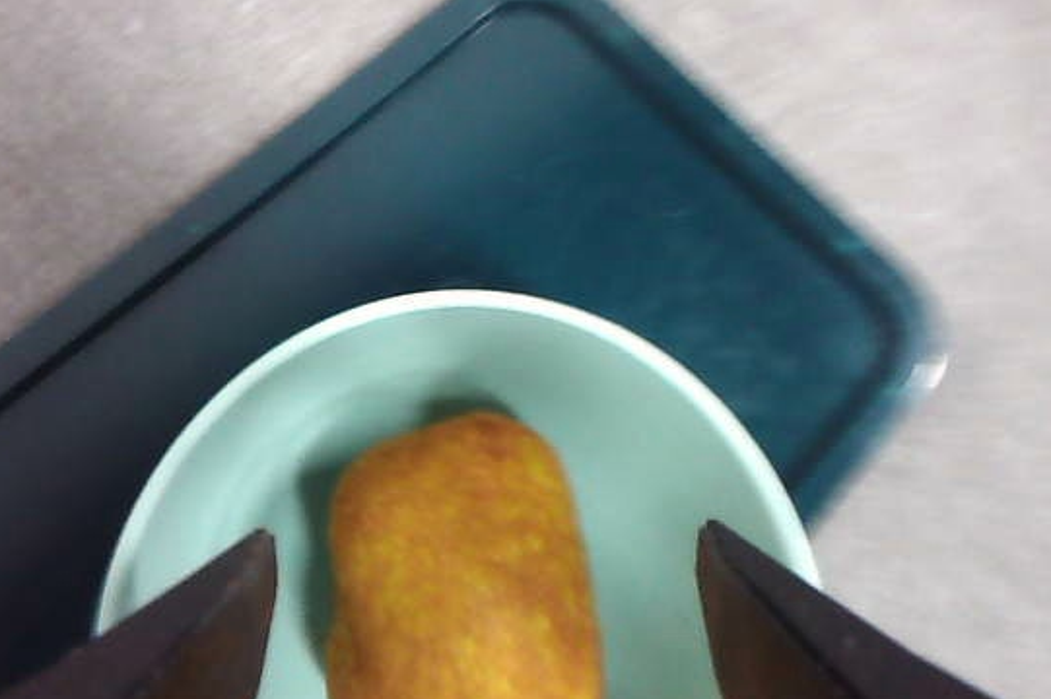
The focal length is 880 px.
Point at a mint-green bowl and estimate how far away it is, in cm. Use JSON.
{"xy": [671, 435], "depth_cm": 17.7}
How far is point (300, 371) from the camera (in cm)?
16.7
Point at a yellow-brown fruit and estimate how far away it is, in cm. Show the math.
Location: (467, 600)
Edge pixels: (333, 603), (593, 603)
Apparent span = 593 - 333 = 260 px
Actual span ≈ 5.2 cm
Distance from the camera = focal length * actual span / apparent span = 880 * 5.2 / 260 = 17.6 cm
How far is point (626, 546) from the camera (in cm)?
19.7
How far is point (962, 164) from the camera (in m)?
0.26
